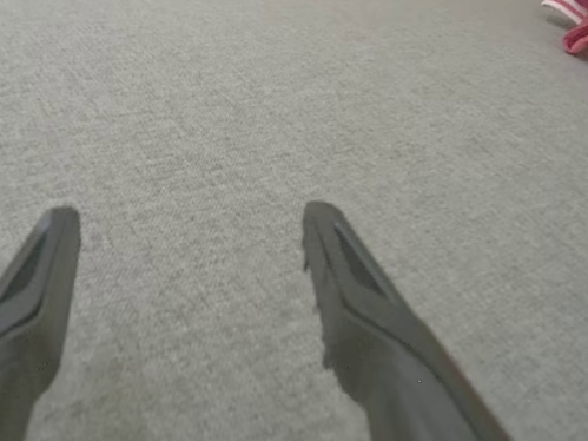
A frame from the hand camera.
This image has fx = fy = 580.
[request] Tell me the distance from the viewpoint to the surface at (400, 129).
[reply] 0.206 meters
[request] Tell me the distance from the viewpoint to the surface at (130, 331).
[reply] 0.113 meters
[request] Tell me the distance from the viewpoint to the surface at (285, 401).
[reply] 0.114 meters
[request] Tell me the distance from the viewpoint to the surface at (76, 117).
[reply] 0.159 meters
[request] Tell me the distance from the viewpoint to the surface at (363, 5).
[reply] 0.323 meters
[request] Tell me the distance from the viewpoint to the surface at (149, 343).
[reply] 0.113 meters
